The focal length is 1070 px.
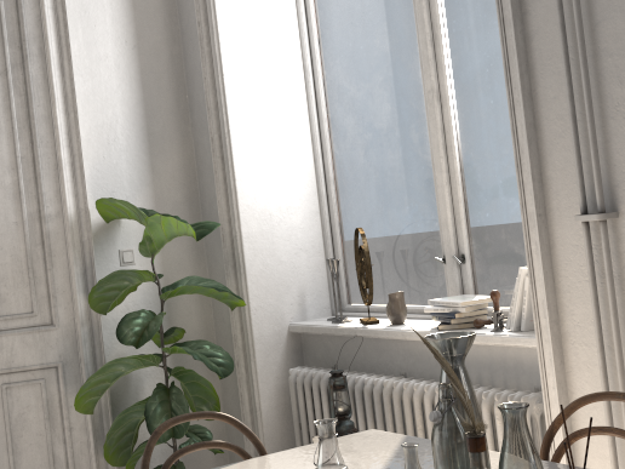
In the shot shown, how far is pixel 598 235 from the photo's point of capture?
330cm

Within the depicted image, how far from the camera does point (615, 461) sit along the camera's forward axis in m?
3.30

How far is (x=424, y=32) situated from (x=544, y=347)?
159 cm

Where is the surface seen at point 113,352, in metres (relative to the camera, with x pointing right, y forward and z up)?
(-0.94, 5.02, -0.55)

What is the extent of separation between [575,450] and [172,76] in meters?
2.76

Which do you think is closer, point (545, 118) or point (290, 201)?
point (545, 118)

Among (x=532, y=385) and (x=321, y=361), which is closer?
(x=532, y=385)

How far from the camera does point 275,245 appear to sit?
16.8 feet

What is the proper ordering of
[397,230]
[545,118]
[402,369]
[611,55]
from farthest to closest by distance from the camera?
[397,230]
[402,369]
[545,118]
[611,55]

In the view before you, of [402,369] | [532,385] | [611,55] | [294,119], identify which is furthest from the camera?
[294,119]

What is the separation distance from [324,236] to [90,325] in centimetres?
121

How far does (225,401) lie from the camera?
17.4 ft

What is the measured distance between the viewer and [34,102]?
489cm

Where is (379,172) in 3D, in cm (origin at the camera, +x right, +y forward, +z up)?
(30, 494, 28)

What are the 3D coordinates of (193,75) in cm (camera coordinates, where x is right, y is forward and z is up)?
(-59, 524, 78)

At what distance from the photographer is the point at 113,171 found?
5059 millimetres

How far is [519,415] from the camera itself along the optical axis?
86.6 inches

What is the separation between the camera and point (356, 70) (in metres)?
5.00

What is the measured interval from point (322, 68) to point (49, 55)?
4.31 feet

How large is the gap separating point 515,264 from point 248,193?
136 centimetres

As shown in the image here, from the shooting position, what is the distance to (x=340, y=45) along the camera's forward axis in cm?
508

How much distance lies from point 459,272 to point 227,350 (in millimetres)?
1313
